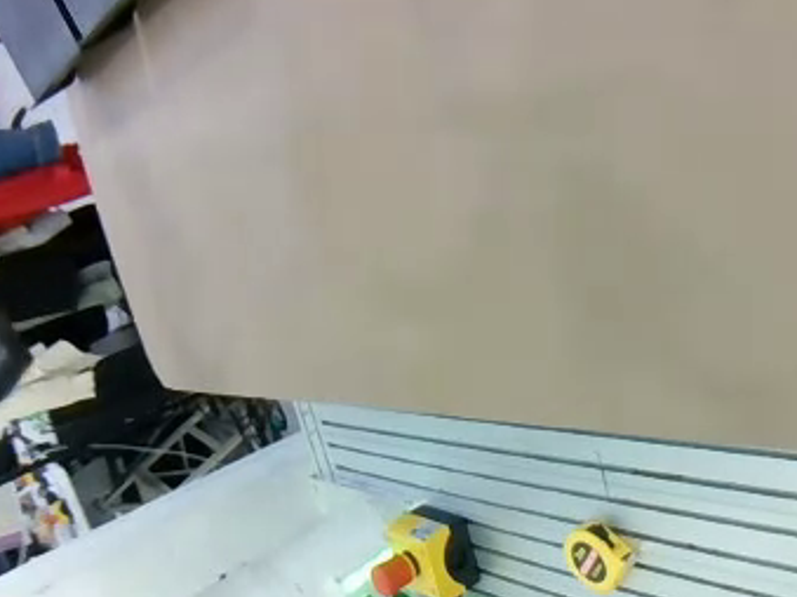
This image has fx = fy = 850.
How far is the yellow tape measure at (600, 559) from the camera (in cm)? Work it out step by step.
True size ≈ 5.9 cm
Endpoints: (569, 535), (623, 577)
Size in pixels = √((623 − 569)² + (577 − 535)²) = 68 px
Distance from the camera = focal length × true size ÷ size in pixels = 850 × 5.9 ÷ 68 = 73.8 cm
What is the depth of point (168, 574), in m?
1.864
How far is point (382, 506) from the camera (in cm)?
99.1
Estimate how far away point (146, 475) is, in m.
3.366
